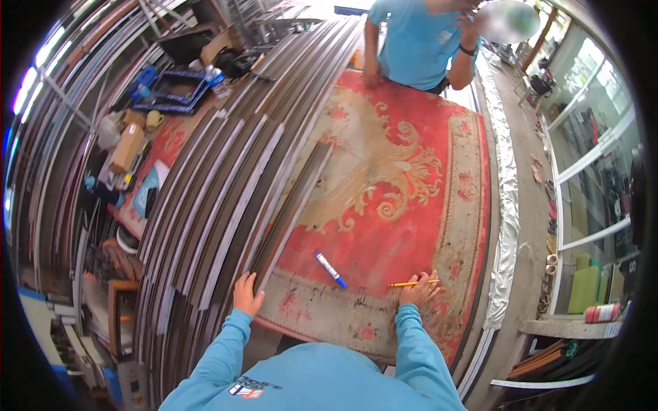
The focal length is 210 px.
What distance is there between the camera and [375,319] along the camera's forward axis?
1.914ft

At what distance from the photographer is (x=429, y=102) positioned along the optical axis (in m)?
0.869

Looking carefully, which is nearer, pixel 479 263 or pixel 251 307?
pixel 251 307

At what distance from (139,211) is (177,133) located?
1.519ft

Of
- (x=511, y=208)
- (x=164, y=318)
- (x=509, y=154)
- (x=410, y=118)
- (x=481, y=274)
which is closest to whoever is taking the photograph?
(x=164, y=318)

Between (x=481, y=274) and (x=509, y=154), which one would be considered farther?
(x=509, y=154)

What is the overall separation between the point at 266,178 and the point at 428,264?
0.628 m

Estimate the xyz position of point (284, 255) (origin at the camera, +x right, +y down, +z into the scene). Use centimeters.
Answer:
(-13.7, 19.5, 68.0)

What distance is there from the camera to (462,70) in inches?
20.43

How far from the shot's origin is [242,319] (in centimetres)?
45.6

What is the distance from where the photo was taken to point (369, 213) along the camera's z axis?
71.5 cm

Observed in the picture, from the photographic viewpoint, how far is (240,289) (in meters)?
0.541

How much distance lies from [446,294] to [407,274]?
6.76 inches

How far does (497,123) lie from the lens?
1723 millimetres

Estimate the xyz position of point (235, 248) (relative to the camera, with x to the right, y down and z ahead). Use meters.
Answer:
(-0.285, 0.162, 0.612)

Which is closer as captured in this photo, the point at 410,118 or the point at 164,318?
the point at 164,318

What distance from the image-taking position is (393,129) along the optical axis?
82.8 cm

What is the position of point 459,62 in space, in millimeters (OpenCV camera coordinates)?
(453, -457, 491)

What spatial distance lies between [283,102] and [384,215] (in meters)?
0.598

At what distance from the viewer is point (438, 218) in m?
0.685

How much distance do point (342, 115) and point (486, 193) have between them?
0.712 meters

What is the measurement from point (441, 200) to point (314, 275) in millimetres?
538

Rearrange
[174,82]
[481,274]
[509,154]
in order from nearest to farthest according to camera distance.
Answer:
[174,82]
[481,274]
[509,154]
